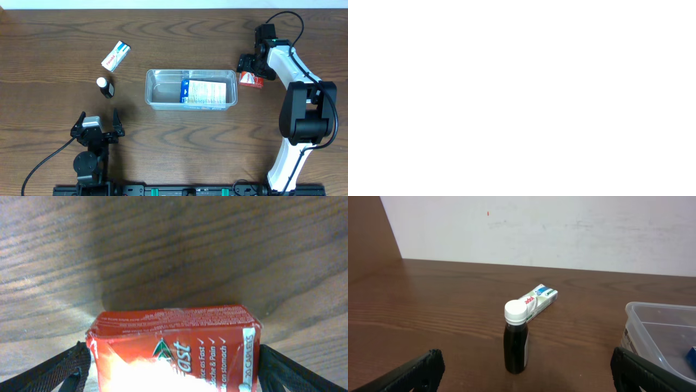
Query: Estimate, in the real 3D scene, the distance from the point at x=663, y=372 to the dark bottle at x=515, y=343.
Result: Roughly 19.0 centimetres
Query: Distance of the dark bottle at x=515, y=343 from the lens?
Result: Roughly 24.1 centimetres
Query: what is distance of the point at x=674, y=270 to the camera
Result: Roughly 56.3 centimetres
